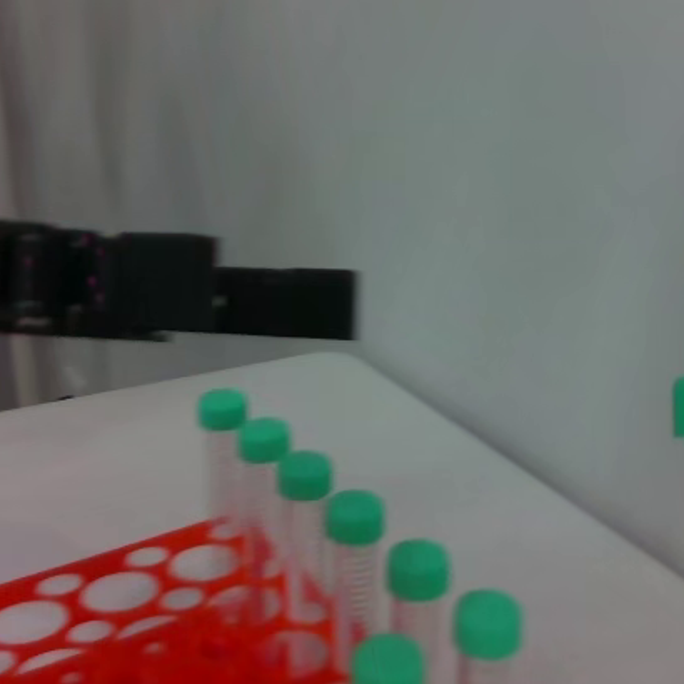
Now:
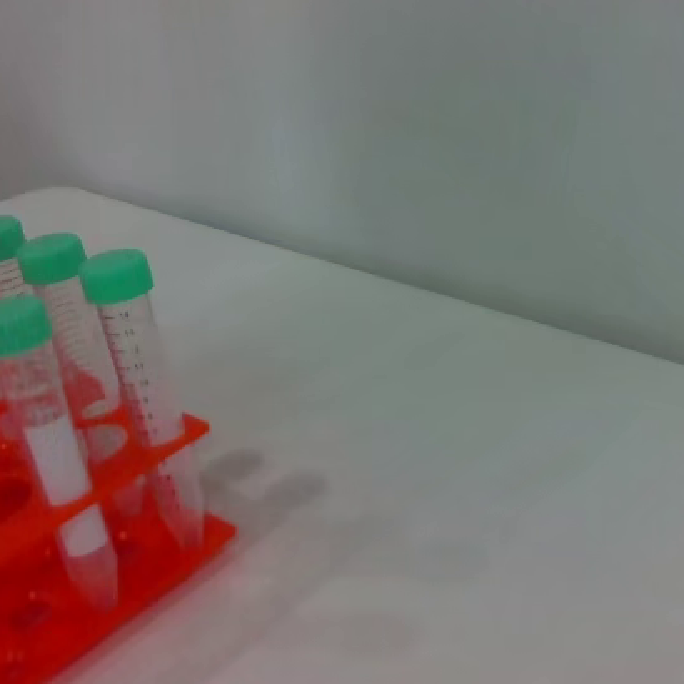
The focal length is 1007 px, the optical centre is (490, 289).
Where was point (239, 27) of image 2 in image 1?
[581, 280]
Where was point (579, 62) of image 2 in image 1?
out of view
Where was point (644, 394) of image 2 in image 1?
out of view
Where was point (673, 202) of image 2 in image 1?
out of view
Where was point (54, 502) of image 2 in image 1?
out of view
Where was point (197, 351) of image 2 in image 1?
hidden
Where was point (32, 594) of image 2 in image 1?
out of view
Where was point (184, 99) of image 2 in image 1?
[500, 323]
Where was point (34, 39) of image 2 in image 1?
[368, 222]
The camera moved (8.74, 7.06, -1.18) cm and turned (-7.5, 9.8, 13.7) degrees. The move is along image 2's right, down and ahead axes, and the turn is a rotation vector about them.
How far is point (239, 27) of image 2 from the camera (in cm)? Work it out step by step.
Same point in image 1: (581, 280)
Lens distortion: small
Corrected for the turn = (581, 280) rotated by (7.5, -9.8, -13.7) degrees = (389, 147)
Parallax in x = 389 - 239 = 150 px
Pixels from centre = 389 - 490 = -101 px
Depth = (focal length * move right - pixels from centre * move ahead) / parallax = (1007 * 8.74 - (-101) * (-1.18)) / 150 = (8801.18 - 119.18) / 150 = 8682 / 150 = 57.9 cm
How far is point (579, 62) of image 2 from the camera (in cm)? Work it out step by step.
Same point in image 1: out of view, so can't triangulate
Depth: about 46.3 cm
